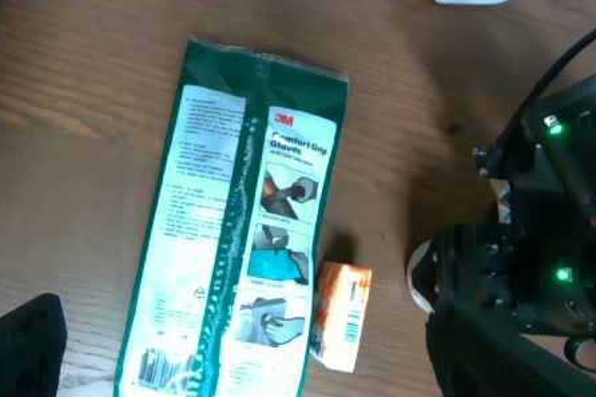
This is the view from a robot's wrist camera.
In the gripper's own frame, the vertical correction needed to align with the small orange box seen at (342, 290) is 152 mm down.
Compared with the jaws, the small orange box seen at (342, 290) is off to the right.
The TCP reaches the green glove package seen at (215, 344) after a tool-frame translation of 20 mm left, 179 mm down and 152 mm forward.
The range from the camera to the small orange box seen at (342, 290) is 321 mm.
